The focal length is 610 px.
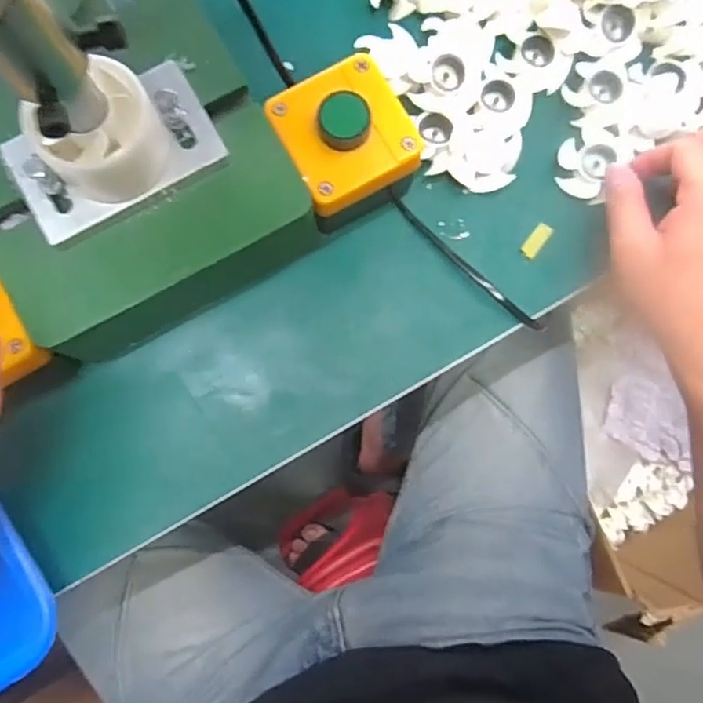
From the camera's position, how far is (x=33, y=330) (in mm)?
307

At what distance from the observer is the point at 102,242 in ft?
1.037

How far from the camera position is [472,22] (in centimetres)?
38.5

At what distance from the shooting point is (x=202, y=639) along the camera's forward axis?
50.9 centimetres

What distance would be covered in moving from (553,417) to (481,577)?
15.3 cm

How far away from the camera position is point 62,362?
0.357 metres

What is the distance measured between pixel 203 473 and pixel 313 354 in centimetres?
9.7

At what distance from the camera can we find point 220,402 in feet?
1.204

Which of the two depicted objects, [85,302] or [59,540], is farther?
[59,540]

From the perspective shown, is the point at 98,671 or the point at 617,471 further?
the point at 617,471

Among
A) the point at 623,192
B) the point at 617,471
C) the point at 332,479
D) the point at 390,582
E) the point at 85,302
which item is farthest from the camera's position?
the point at 332,479

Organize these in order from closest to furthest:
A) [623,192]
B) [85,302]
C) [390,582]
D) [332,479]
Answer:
[85,302], [623,192], [390,582], [332,479]

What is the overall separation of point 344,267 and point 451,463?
24.6 cm

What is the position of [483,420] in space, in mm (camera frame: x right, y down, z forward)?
(117, 61, 540)

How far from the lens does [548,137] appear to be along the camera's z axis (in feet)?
1.263

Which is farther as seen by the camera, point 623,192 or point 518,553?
point 518,553

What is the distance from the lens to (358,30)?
395mm

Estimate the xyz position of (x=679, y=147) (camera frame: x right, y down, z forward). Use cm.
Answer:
(17.9, -11.1, 33.3)

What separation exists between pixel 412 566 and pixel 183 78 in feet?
1.252

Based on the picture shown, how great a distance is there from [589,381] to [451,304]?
2.181ft

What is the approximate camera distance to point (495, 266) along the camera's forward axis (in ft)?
1.242

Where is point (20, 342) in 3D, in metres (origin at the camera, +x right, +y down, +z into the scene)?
(-0.167, -0.005, 0.309)

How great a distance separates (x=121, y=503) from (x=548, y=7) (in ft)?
1.318
